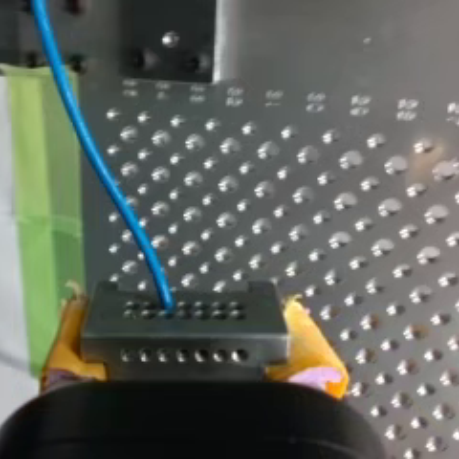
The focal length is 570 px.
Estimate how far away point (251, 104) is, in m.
0.28
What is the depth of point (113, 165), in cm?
32.9
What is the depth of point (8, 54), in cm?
33.9
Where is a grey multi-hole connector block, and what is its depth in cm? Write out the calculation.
Pixel: (215, 339)
Edge pixels: (83, 330), (285, 330)
Apparent size = 285 - 83 = 202 px
Actual size ≈ 4.0 cm
Distance = focal length * actual size / apparent size = 570 * 4.0 / 202 = 11.3 cm
